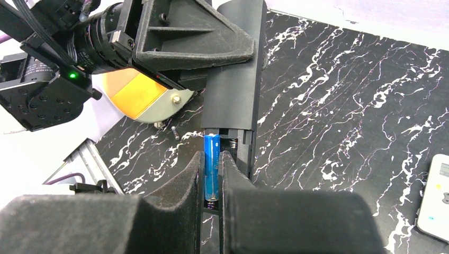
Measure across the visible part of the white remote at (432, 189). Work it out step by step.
True span ≈ 12.3 cm
Edge pixels: (432, 159), (432, 236)
Span in pixels = 236 - 159 = 77 px
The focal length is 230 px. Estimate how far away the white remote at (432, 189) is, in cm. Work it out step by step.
Distance from the camera = focal length * true span / span in pixels = 230 * 12.3 / 77 = 36.7 cm
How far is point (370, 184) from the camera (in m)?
0.401
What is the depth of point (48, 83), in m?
0.214
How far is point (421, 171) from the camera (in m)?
0.387
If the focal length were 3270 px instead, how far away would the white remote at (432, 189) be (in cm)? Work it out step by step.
Distance from the camera = focal length * true span / span in pixels = 3270 * 12.3 / 77 = 522.4 cm
